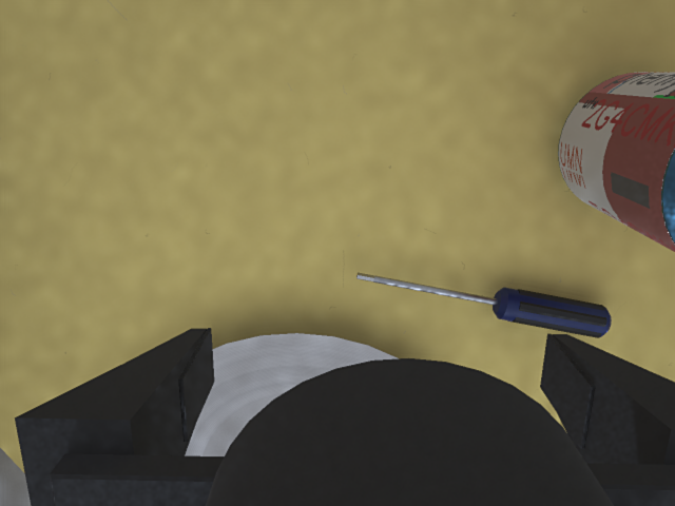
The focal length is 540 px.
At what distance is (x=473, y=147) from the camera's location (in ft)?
0.97

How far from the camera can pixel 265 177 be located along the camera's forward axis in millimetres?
303

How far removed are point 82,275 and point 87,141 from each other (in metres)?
0.08

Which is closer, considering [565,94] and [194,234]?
[565,94]

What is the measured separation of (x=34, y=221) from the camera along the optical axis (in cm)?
31.3

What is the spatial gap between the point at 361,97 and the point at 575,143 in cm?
11.2

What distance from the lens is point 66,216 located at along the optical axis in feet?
1.02

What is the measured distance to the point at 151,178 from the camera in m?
0.30

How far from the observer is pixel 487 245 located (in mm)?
314

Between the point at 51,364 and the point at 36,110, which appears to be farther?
the point at 51,364

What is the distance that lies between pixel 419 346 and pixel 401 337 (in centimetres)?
1.3

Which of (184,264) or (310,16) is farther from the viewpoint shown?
(184,264)

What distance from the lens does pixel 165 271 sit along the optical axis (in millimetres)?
322

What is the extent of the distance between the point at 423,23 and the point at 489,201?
103mm

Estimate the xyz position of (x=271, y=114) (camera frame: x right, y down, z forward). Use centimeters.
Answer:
(-3.6, -7.5, 29.2)

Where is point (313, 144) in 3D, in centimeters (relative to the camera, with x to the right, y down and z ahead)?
(-1.3, -6.0, 29.7)

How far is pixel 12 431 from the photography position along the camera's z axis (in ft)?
1.18
